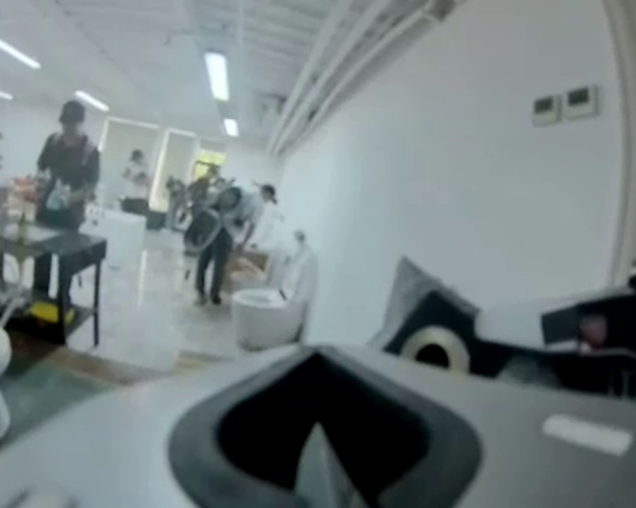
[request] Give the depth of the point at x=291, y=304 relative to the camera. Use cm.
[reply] Its depth is about 231.5 cm.
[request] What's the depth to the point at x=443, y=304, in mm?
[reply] It's roughly 215 mm from the lens.
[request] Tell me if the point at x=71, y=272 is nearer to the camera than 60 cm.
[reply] no
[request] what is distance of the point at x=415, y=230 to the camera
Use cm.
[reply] The camera is 111.4 cm from the point at x=415, y=230.
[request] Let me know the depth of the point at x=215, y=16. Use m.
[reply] 1.666 m, roughly.
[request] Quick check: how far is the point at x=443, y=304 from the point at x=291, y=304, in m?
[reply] Roughly 2.167 m.
